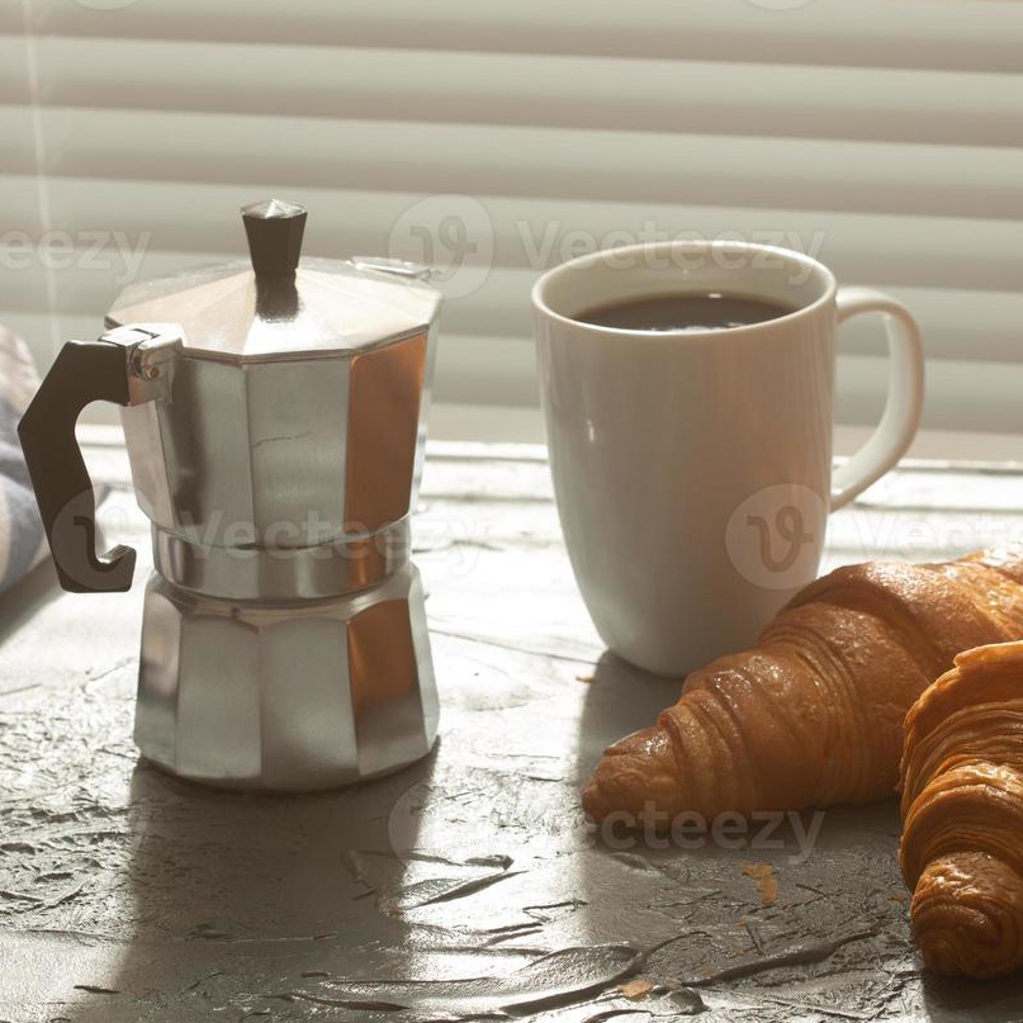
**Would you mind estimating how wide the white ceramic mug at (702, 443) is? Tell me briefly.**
Best guess: 0.089 m.

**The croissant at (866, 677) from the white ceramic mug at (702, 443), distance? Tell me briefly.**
About 0.077 m, straight-line.

